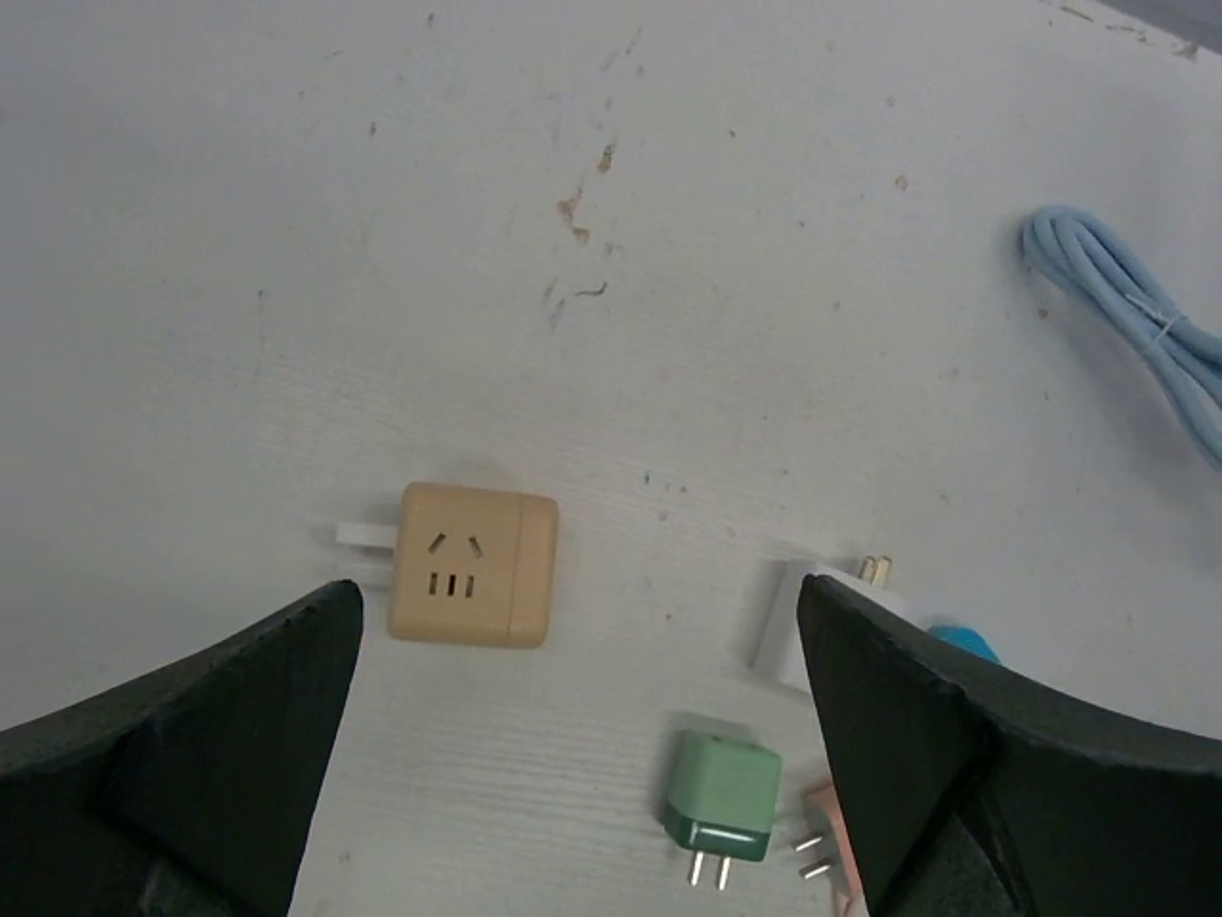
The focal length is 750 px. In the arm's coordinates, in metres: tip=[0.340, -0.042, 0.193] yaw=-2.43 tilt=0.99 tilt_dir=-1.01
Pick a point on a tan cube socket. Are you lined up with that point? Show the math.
Tan cube socket: pixel (472, 564)
Going straight down, the gripper lands at: (517, 575)
Gap right in the picture ≈ -0.017 m
Gap up in the picture ≈ 0.004 m
Picture right, in the arm's axes = (cos(yaw), sin(yaw)) = (cos(-2.43), sin(-2.43)) = (-0.757, -0.653)
Picture up, in the arm's axes = (-sin(yaw), cos(yaw)) = (0.653, -0.757)
Move = gap right · picture right + gap up · picture up = -0.017 · (-0.757, -0.653) + 0.004 · (0.653, -0.757) = (0.015, 0.008) m
New position = tip + move = (0.340, -0.042) + (0.015, 0.008) = (0.355, -0.034) m
Length of the move = √(0.015² + 0.008²) = 0.017 m
Lined up (within 0.02 m)? 0.017 < 0.02, so yes
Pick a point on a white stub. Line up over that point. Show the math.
White stub: pixel (365, 533)
Going straight down, the gripper lands at: (517, 575)
Gap right in the picture ≈ -0.056 m
Gap up in the picture ≈ 0.015 m
Picture right, in the arm's axes = (cos(yaw), sin(yaw)) = (cos(-2.43), sin(-2.43)) = (-0.757, -0.653)
Picture up, in the arm's axes = (-sin(yaw), cos(yaw)) = (0.653, -0.757)
Move = gap right · picture right + gap up · picture up = -0.056 · (-0.757, -0.653) + 0.015 · (0.653, -0.757) = (0.052, 0.025) m
New position = tip + move = (0.340, -0.042) + (0.052, 0.025) = (0.392, -0.017) m
Length of the move = √(0.052² + 0.025²) = 0.058 m
Lined up before moving (within 0.02 m)? 0.058 ≥ 0.02, so no
